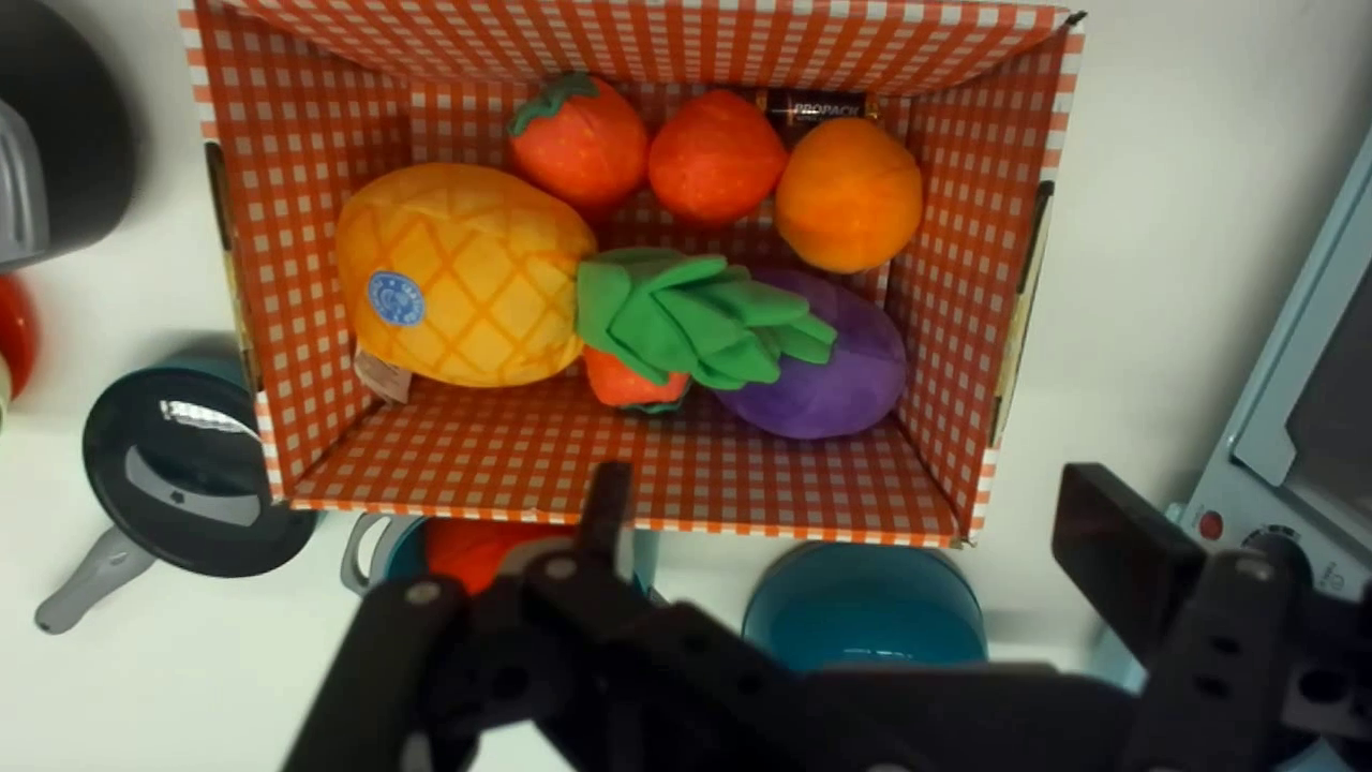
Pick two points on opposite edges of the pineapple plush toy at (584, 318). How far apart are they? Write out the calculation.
True span ≈ 15.9 cm
Endpoints: (337, 227), (758, 382)
Apparent span = √((758 − 337)² + (382 − 227)²) = 449 px
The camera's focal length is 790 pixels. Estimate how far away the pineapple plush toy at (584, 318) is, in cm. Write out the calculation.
Distance from the camera = focal length × true span / apparent span = 790 × 15.9 / 449 = 28.0 cm
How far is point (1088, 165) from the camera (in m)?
0.330
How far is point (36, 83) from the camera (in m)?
0.292
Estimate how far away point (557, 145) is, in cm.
28.5
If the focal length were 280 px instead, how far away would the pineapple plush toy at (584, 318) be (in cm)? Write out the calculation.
Distance from the camera = focal length × true span / apparent span = 280 × 15.9 / 449 = 9.9 cm
